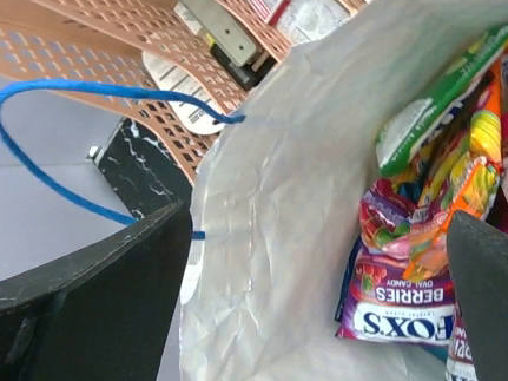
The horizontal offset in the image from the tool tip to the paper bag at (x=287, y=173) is 2.2 centimetres left.
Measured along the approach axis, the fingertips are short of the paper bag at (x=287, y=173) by 10.8 centimetres.
